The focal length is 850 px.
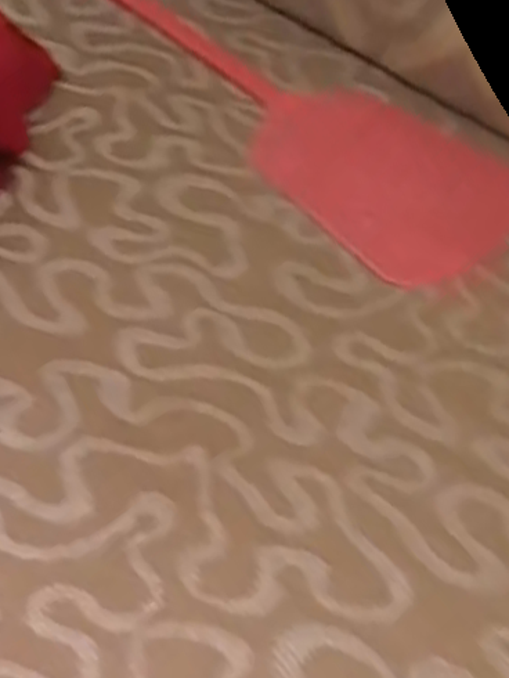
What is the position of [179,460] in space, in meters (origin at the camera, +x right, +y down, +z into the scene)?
(-0.035, 0.056, 0.390)

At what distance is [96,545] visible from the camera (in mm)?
358

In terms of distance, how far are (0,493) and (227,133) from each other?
0.274 m

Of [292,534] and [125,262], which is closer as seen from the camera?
[292,534]

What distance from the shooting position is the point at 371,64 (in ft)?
1.911

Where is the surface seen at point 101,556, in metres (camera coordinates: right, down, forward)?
(-0.065, 0.092, 0.355)

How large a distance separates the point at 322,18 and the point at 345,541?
0.378 m

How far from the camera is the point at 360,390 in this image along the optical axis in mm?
425

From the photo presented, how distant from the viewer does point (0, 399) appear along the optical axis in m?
0.396

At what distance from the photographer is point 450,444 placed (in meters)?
0.412

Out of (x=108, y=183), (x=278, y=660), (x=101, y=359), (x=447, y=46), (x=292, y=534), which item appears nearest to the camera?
(x=278, y=660)

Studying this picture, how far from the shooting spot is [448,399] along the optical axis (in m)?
0.428

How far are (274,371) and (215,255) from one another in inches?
3.20

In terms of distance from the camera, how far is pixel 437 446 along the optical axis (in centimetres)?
41.0

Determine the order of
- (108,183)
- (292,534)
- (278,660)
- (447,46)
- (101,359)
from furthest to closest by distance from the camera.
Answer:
(447,46)
(108,183)
(101,359)
(292,534)
(278,660)

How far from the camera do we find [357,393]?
1.391 ft

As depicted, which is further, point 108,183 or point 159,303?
point 108,183

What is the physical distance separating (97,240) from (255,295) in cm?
9.3

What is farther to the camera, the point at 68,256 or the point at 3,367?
the point at 68,256

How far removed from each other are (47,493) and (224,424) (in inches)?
3.50

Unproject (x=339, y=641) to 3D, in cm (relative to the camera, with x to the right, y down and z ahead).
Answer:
(3.5, 12.4, 34.9)

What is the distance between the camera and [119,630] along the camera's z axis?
0.337 m

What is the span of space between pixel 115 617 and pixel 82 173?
0.273 metres
